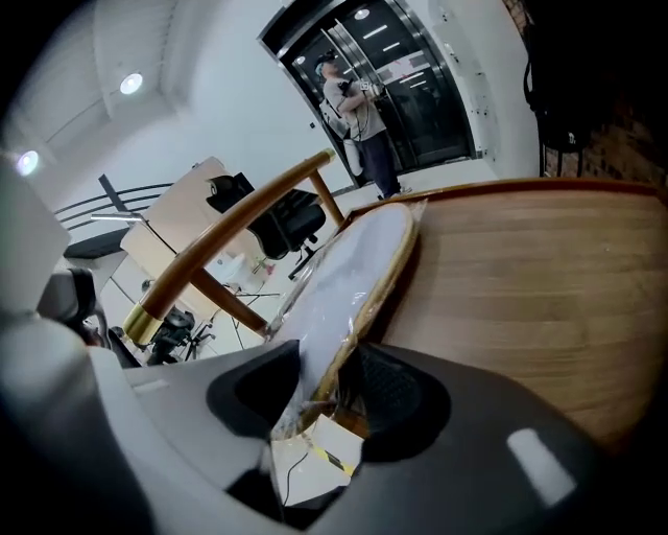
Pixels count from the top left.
- more distant of the point at (311, 137) / the point at (221, 326): the point at (311, 137)
- the point at (277, 145) to the point at (423, 284) depth separation: 2.43 m
- farther from viewpoint the point at (187, 268) vs the point at (288, 160): the point at (288, 160)
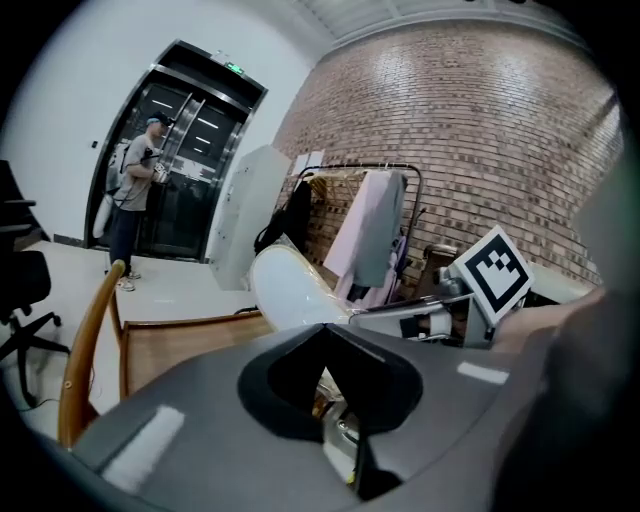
- more distant of the point at (248, 210) / the point at (373, 176): the point at (248, 210)
- the point at (300, 161) to the point at (222, 308) depth separation: 0.36 m
- farther from viewpoint the point at (337, 145) vs the point at (229, 281): the point at (229, 281)
